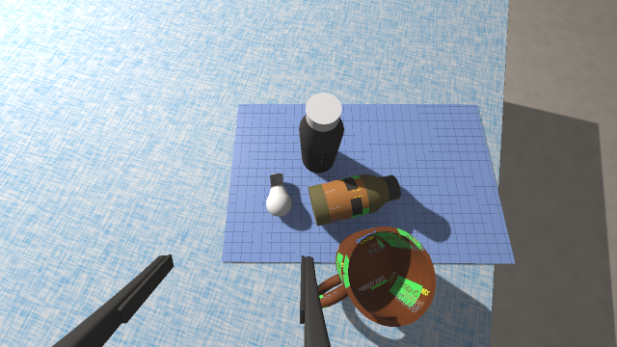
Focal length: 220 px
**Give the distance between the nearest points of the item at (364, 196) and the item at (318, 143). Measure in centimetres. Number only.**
2.0

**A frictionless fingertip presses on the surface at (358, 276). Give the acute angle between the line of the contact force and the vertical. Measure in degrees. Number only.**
0

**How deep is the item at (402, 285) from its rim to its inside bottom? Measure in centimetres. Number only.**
7.7

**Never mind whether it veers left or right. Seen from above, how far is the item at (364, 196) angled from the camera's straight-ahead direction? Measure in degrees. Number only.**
78

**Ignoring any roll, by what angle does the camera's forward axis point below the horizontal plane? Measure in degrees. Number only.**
74

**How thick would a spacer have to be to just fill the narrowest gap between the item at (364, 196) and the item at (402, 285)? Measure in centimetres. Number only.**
1.6

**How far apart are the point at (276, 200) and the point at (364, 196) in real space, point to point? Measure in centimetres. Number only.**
9.9

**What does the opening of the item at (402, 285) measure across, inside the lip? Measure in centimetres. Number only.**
6.6

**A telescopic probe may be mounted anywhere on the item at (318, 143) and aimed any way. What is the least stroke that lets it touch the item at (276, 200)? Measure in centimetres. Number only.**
3.1

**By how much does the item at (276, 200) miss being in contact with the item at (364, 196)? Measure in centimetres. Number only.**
2.3

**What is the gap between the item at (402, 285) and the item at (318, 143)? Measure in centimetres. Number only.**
8.2

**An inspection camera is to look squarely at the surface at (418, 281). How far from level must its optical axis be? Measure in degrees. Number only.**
1

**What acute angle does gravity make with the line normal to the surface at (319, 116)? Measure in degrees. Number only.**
0

